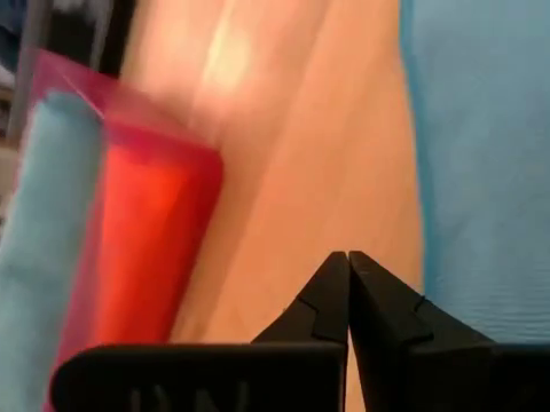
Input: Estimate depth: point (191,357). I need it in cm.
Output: 3.5 cm.
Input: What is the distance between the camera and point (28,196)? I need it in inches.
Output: Around 9.4 in.
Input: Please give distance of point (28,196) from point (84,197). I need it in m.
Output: The distance is about 0.037 m.
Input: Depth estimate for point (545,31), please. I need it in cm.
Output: Maybe 10.1 cm.
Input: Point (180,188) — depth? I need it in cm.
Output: Somewhere near 20.5 cm.
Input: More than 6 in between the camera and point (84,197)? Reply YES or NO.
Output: YES
